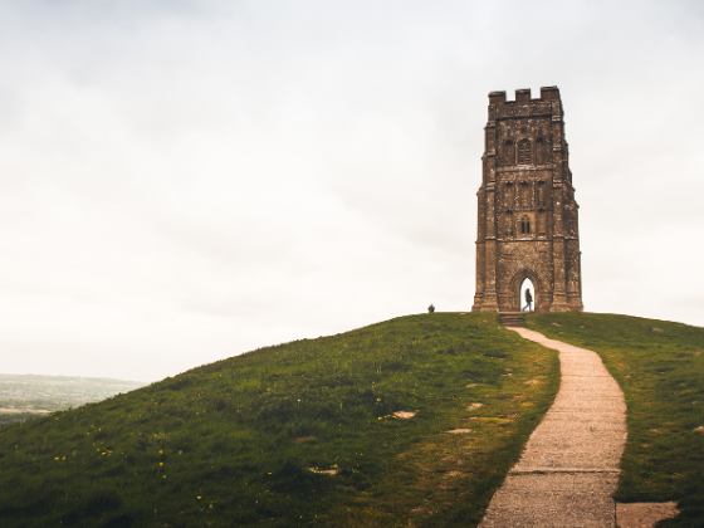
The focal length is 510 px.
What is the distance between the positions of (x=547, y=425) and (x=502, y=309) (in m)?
35.8

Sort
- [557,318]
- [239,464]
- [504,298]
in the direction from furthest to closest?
1. [504,298]
2. [557,318]
3. [239,464]

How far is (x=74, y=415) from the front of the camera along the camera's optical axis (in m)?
19.8

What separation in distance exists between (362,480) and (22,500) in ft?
24.4

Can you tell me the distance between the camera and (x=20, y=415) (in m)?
44.9

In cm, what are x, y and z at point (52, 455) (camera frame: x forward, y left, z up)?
(1489, 852, -547)

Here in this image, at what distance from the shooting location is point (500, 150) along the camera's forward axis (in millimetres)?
52132

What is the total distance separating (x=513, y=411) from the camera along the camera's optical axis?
16.3 meters

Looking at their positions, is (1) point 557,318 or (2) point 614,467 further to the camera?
(1) point 557,318

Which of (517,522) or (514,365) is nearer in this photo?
(517,522)

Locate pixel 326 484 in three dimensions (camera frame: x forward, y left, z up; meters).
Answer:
(11.05, 0.54, -4.78)

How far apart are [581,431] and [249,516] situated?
9.05 m

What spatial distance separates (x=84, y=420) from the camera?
18910 millimetres

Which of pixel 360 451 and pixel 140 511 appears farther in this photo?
pixel 360 451

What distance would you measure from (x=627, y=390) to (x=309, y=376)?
493 inches

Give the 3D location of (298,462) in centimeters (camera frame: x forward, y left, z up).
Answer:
(1225, 126, -474)

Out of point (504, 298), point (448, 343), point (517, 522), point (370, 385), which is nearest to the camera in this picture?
point (517, 522)

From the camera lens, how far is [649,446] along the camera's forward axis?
1200 centimetres

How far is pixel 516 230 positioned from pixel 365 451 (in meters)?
41.1

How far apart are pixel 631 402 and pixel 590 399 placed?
4.21ft

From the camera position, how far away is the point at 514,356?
84.7 ft

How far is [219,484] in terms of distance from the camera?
11488 mm

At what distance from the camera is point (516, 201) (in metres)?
50.7
